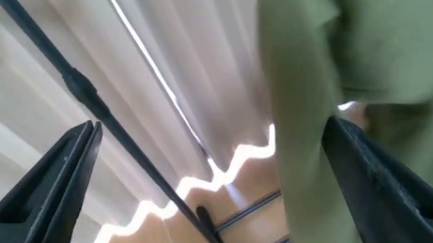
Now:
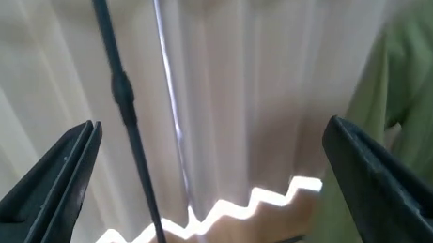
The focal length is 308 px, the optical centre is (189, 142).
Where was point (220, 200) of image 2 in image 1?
[239, 146]
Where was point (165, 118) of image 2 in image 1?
[154, 88]
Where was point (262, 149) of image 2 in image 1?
[266, 87]
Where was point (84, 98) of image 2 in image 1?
[66, 94]
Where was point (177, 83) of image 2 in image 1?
[152, 49]
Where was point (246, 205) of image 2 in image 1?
[267, 144]
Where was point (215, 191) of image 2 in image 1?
[231, 140]
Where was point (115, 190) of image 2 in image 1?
[133, 168]
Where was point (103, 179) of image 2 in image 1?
[117, 162]
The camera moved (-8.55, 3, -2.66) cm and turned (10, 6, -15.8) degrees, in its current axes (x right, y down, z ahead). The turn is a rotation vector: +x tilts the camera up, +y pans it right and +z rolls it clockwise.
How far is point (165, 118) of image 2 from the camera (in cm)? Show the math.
Match in image 1: (154, 88)
Lens distortion: small
Corrected for the turn = (154, 88) rotated by (-10, -6, 15.8) degrees = (131, 129)
Disparity in x = 131 − 165 = -34 px
Pixels from centre = 131 − 189 = -58 px
Depth = (focal length × move right − pixels from centre × move ahead) ÷ disparity = (308 × (-8.55) − (-58) × (-2.66)) ÷ (-34) = (-2633.4 − 154.28) ÷ (-34) = -2787.68 ÷ (-34) = 82.0 cm
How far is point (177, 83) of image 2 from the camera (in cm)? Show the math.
Match in image 1: (152, 49)
Lens distortion: small
Corrected for the turn = (152, 49) rotated by (-10, -6, 15.8) degrees = (140, 93)
Disparity in x = 140 − 177 = -37 px
Pixels from centre = 140 − 189 = -49 px
Depth = (focal length × move right − pixels from centre × move ahead) ÷ disparity = (308 × (-8.55) − (-49) × (-2.66)) ÷ (-37) = (-2633.4 − 130.34) ÷ (-37) = -2763.74 ÷ (-37) = 74.7 cm
